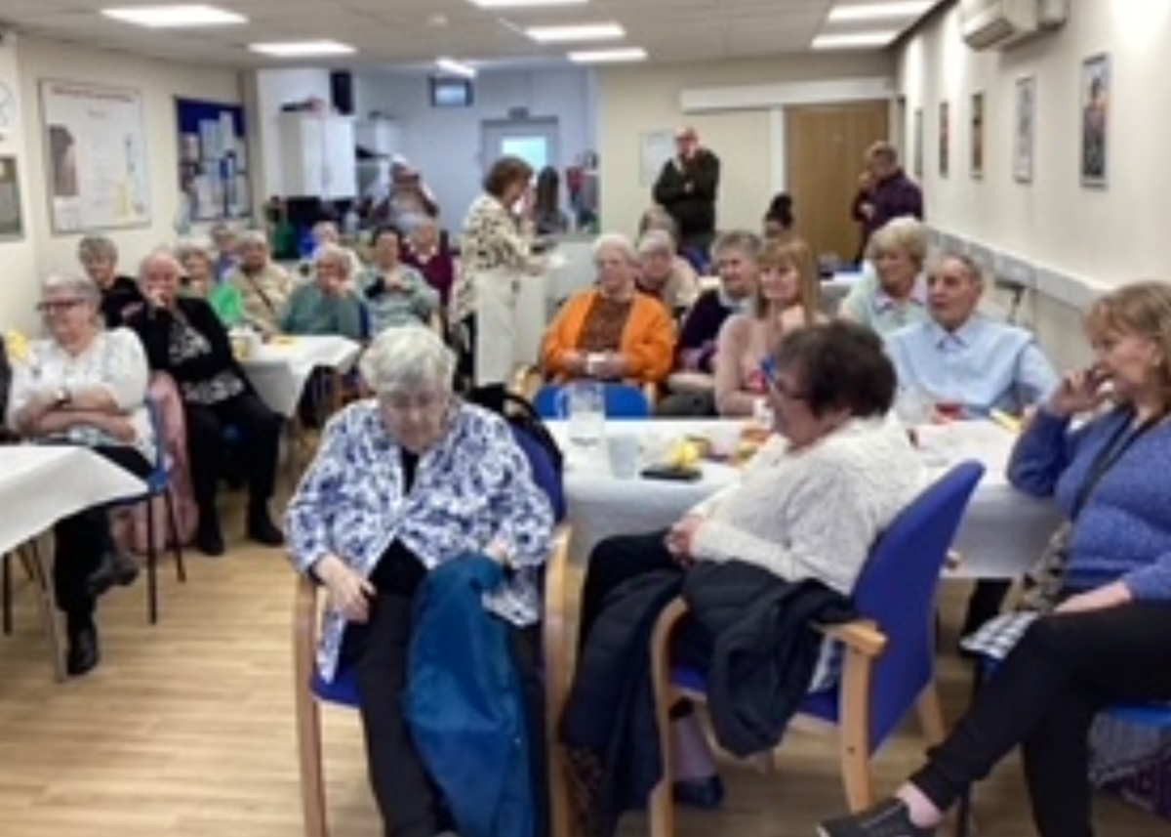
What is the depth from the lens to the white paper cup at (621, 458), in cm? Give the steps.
Edge pixels: (623, 432), (623, 478)
Physical size across the view ≈ 10.3 cm
Size in pixels = 478 − 432 = 46 px
Focal length ≈ 1250 px
Distance = focal length × physical size / size in pixels = 1250 × 10.3 / 46 = 279.9 cm
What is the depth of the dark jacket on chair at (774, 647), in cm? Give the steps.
Edge pixels: (746, 562), (746, 756)
Physical size across the view ≈ 33.4 cm
Size in pixels = 756 − 562 = 194 px
Distance = focal length × physical size / size in pixels = 1250 × 33.4 / 194 = 215.2 cm
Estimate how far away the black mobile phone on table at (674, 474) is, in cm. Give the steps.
Edge pixels: (641, 471), (702, 475)
Physical size across the view ≈ 13.4 cm
Size in pixels = √((702 − 641)² + (475 − 471)²) = 61 px
Distance = focal length × physical size / size in pixels = 1250 × 13.4 / 61 = 274.6 cm
